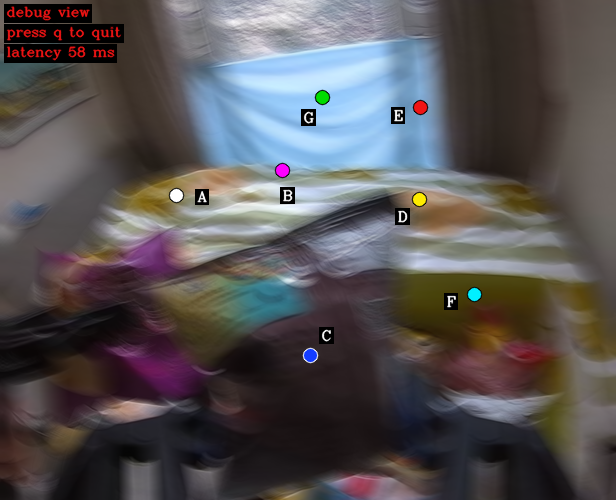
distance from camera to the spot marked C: 73 mm
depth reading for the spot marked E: 1126 mm
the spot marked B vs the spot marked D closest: the spot marked D
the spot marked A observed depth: 1104 mm
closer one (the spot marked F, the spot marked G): the spot marked F
